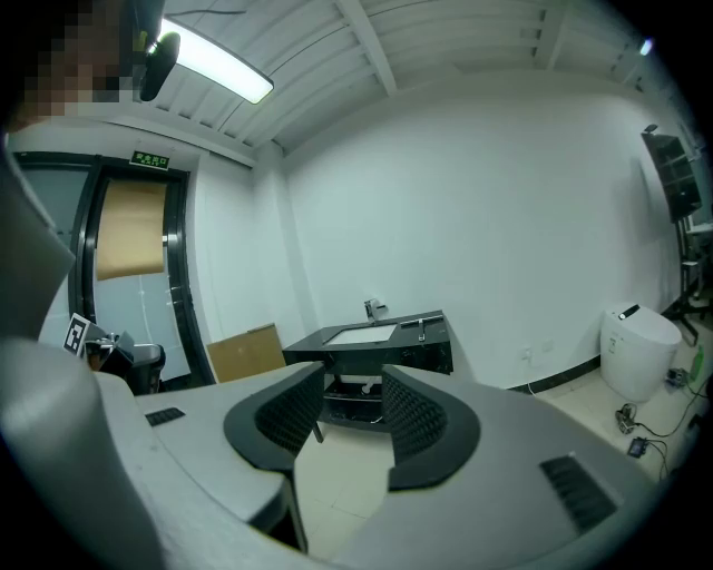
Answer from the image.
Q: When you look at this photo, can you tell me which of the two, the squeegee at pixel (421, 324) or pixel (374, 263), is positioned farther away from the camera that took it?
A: Pixel (374, 263) is further away.
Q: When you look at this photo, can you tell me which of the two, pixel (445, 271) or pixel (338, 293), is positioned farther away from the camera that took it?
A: Pixel (338, 293) is further away.
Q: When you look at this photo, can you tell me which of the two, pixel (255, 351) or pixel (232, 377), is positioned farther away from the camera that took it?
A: Pixel (255, 351) is further away.
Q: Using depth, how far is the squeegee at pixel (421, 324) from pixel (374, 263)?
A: Looks like 0.565 m.
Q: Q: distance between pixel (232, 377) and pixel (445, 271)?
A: Straight line: 1.594 m.
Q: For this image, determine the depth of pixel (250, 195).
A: 1.447 m or so.
